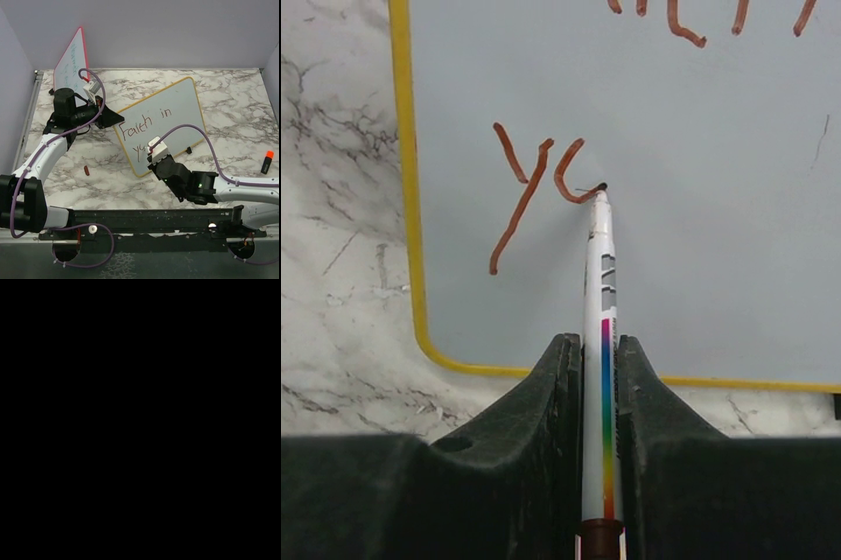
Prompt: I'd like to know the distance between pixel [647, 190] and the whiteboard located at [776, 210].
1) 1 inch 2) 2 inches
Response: 2) 2 inches

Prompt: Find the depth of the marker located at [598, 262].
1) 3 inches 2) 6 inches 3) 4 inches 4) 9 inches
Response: 2) 6 inches

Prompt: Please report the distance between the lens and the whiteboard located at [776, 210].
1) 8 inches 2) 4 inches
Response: 1) 8 inches

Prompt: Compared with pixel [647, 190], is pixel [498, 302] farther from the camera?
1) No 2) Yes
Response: 2) Yes

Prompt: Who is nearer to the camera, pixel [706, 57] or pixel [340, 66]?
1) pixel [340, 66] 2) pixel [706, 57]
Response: 2) pixel [706, 57]

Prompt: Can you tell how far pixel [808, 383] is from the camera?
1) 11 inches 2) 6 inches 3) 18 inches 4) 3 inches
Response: 1) 11 inches

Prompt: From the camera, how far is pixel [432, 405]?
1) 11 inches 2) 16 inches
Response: 1) 11 inches

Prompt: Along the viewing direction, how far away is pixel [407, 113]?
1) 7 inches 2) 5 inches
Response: 1) 7 inches

